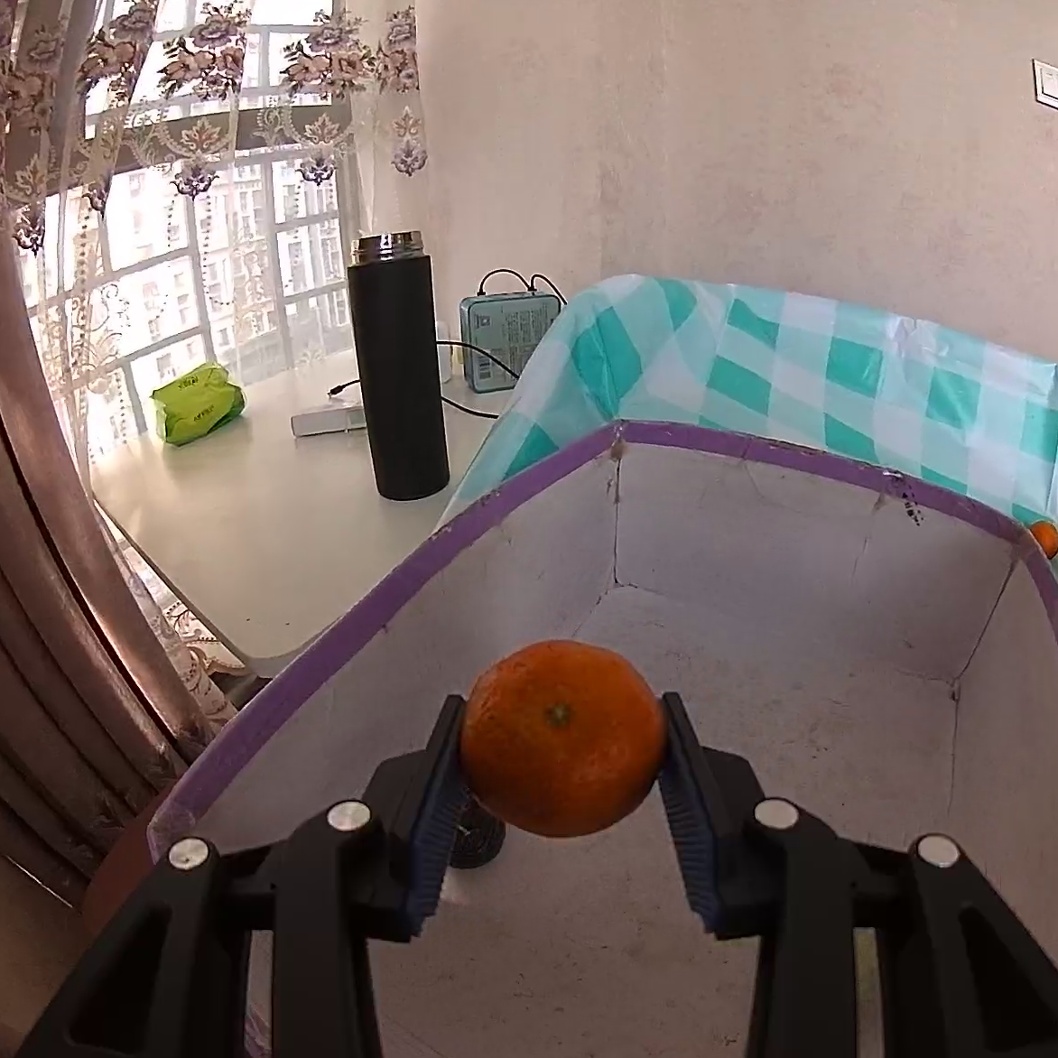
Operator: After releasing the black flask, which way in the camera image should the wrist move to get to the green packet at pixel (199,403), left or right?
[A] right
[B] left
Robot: B
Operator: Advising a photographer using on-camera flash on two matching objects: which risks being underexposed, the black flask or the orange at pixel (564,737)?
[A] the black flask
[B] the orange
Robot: A
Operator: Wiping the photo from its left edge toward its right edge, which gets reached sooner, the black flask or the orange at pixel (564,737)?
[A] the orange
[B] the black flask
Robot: B
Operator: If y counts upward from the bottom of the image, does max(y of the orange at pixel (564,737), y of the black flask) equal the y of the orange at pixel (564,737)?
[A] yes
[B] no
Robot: B
